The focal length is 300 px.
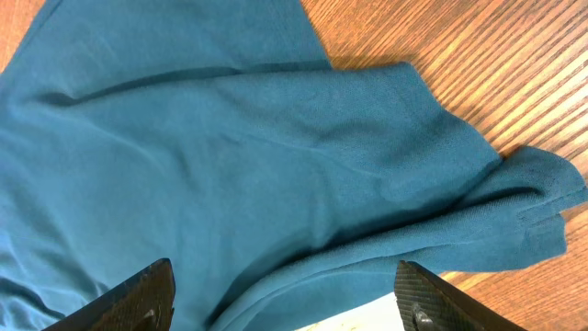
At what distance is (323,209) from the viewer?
25.6cm

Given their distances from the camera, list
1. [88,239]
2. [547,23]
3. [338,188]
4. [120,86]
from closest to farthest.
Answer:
[547,23], [338,188], [120,86], [88,239]

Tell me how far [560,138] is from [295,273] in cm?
22.3

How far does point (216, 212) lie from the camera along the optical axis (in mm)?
294

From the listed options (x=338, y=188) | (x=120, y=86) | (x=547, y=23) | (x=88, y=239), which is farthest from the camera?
(x=88, y=239)

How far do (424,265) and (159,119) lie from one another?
26.6cm

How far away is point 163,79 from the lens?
0.268 metres

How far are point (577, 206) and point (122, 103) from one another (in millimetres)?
379

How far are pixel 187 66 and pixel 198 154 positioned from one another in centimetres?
7.8

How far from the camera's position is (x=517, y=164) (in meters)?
0.194

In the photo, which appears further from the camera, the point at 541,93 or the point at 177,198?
the point at 177,198

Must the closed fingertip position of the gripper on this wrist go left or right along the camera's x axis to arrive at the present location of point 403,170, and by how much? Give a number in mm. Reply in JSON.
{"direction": "right", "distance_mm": 86}

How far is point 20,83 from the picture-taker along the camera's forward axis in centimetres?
32.7

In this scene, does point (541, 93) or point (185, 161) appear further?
point (185, 161)

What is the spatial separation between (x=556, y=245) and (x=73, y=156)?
45.7cm

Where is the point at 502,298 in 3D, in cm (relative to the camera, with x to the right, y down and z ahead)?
(16.6, 10.5, 23.2)

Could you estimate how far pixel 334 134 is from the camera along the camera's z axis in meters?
0.234

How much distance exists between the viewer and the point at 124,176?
1.045ft

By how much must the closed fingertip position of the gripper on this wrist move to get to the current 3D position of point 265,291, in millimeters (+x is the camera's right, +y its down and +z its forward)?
(-25, 90, 197)

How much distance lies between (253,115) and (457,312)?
21.2cm

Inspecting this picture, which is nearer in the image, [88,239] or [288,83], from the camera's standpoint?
[288,83]

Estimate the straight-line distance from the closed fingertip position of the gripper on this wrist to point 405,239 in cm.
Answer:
16.0

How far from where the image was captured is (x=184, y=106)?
0.269 metres

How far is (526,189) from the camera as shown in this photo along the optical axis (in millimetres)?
191

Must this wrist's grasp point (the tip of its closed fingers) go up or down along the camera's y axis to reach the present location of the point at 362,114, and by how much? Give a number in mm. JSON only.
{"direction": "up", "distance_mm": 72}

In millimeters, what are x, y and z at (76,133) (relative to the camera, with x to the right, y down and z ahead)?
(-235, -34, 323)

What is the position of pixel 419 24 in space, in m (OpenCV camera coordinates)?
(0.084, -0.092, 0.195)
